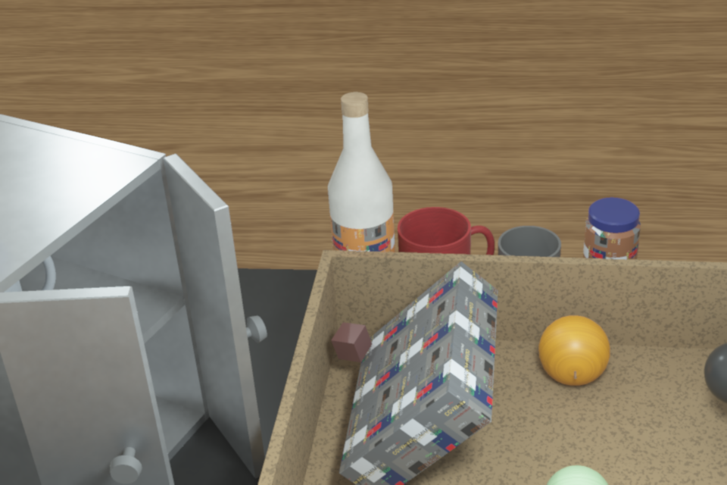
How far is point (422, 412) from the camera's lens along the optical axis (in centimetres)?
106.1

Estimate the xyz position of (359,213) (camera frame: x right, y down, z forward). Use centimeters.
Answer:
(-0.5, -3.4, 128.2)

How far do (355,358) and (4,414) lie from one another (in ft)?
1.351

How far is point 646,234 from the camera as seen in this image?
2.815 m

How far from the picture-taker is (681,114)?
130.95 inches

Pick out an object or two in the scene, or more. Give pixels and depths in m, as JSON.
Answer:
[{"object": "box", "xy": [424, 382], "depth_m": 1.094}]

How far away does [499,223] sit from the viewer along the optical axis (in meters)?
2.890

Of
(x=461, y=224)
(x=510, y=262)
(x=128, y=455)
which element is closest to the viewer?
(x=128, y=455)

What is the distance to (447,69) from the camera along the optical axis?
3.663 m

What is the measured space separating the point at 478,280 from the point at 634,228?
249mm

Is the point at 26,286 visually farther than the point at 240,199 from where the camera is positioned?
No

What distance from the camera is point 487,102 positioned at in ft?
11.330

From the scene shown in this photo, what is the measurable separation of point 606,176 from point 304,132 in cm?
91.7

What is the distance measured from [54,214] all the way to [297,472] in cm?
36.1

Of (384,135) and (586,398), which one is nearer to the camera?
(586,398)

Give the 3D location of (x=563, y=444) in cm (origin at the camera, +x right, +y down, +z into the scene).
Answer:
(21.6, 21.8, 119.3)

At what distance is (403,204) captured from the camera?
9.823 feet

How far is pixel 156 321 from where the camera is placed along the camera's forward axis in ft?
3.693
